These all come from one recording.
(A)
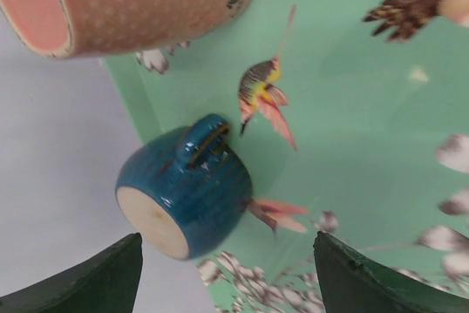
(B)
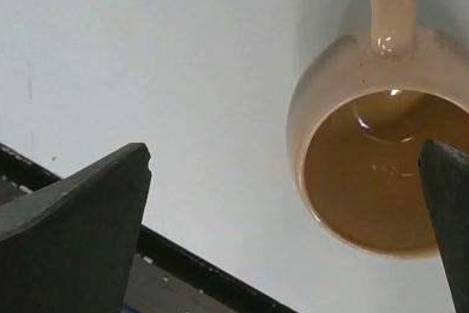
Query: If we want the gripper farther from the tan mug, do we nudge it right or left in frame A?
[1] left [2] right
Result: [2] right
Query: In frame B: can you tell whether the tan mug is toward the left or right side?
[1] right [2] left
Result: [1] right
